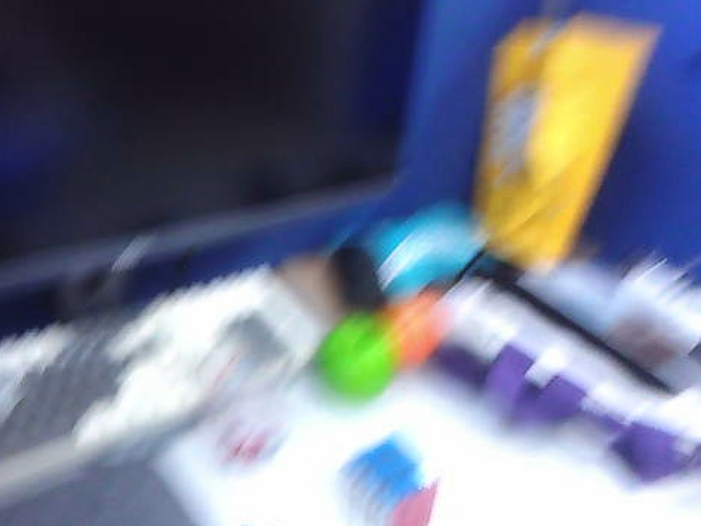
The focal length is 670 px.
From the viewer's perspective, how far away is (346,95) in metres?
0.63

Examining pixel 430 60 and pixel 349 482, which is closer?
pixel 349 482

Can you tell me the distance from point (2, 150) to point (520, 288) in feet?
1.76

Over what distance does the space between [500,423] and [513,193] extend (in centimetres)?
35.3

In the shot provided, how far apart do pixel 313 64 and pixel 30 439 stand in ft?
1.31

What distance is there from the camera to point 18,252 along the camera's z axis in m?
0.50

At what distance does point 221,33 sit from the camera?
0.52m

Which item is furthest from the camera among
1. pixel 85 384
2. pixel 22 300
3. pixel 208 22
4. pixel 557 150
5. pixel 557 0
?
pixel 557 0

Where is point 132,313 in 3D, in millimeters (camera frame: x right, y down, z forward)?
(-222, 51, 678)

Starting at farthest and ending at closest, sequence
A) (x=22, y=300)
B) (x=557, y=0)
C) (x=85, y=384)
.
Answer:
1. (x=557, y=0)
2. (x=22, y=300)
3. (x=85, y=384)

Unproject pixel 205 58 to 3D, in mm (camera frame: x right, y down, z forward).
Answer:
(-113, -160, 524)

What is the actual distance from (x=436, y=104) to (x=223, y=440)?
1.739ft

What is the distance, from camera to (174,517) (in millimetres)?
514

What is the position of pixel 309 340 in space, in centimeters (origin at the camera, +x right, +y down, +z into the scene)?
(-4.3, 8.1, 70.0)

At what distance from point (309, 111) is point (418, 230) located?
304 millimetres

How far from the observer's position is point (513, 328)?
27.00 inches

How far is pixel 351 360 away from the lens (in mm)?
647

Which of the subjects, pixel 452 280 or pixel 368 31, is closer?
pixel 368 31

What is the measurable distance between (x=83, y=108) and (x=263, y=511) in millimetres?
348

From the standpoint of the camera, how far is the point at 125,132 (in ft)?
1.67

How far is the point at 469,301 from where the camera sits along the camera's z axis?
717 millimetres

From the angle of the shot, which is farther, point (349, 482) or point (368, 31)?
point (368, 31)

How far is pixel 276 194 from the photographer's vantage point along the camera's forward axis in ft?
2.07
